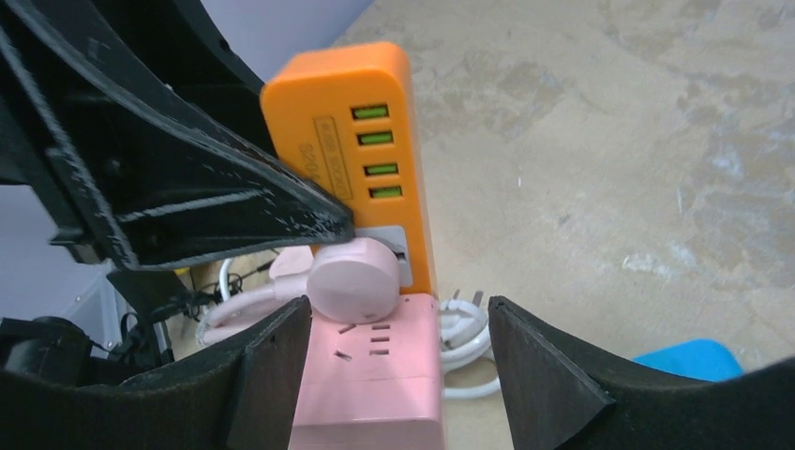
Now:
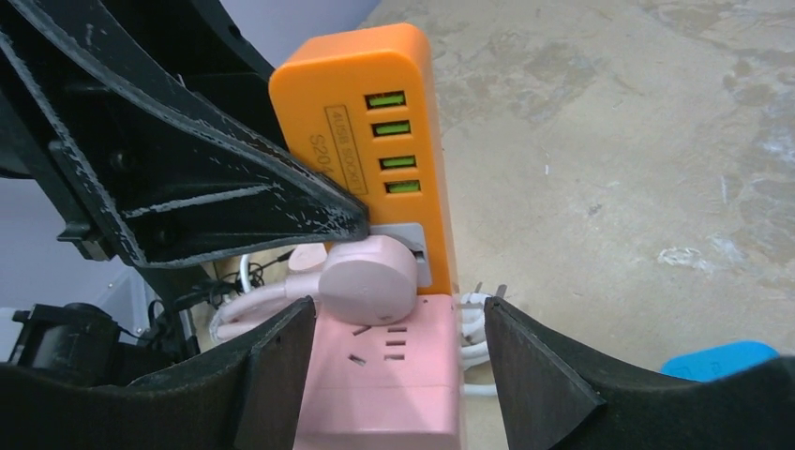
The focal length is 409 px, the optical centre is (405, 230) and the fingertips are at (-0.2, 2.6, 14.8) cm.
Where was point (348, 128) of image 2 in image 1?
[335, 138]
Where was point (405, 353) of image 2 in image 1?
[389, 349]
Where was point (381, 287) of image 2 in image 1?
[366, 286]
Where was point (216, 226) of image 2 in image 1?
[207, 230]
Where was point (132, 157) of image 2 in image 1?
[127, 164]
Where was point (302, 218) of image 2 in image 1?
[291, 222]
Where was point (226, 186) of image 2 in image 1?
[218, 191]
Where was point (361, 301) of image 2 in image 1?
[347, 300]
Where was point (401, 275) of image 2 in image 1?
[385, 274]
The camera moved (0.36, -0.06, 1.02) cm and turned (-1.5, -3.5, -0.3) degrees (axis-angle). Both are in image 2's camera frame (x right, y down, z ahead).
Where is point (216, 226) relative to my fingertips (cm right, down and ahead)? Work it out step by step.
In image 1: (207, 230)
Lens distortion: small
Without the rotation = (207, 230) rotated by (1.5, 3.5, 0.3) degrees = (237, 218)
Disparity in x = 237 − 216 = 21 px
Pixels from centre = 237 − 405 = -168 px
Depth = (focal length × move right − pixels from centre × move ahead) ÷ disparity = (409 × 0.36 − (-168) × 1.02) ÷ 21 = (147.24 − (-171.36)) ÷ 21 = 318.6 ÷ 21 = 15.2 cm
Right of the camera = (x − centre x) × depth ÷ focal length = (216 − 405) × 15.2 ÷ 409 = -7.0 cm
Down from the camera = (y − centre y) × depth ÷ focal length = (226 − 230) × 15.2 ÷ 409 = -0.1 cm
Offset = (right, down, depth) − fingertips = (-7.0, -0.1, 15.2) − (-0.2, 2.6, 14.8) = (-6.8, -2.7, 0.4) cm
Between the fingers? no
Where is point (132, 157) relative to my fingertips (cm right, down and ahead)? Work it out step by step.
In image 1: (127, 164)
Lens distortion: small
Without the rotation = (127, 164) rotated by (1.5, 3.5, 0.3) degrees = (161, 154)
Disparity in x = 161 − 132 = 29 px
Pixels from centre = 161 − 405 = -244 px
Depth = (focal length × move right − pixels from centre × move ahead) ÷ disparity = (409 × 0.36 − (-244) × 1.02) ÷ 29 = (147.24 − (-248.88)) ÷ 29 = 396.12 ÷ 29 = 13.7 cm
Right of the camera ≈ -9.3 cm
Down from the camera ≈ -2.5 cm
Offset = (right, down, depth) − fingertips = (-9.3, -2.5, 13.7) − (-0.2, 2.6, 14.8) = (-9.1, -5.1, -1.1) cm
Between the fingers? no
